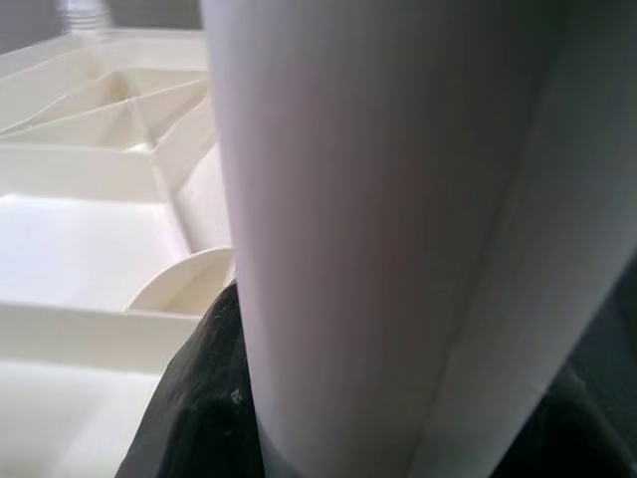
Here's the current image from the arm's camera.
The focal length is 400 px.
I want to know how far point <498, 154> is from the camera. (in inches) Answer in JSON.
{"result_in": 1.6}

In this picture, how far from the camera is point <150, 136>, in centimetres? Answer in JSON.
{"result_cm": 25.5}

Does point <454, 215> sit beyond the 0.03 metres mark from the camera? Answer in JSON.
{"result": true}

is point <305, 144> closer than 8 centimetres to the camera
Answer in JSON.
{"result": true}

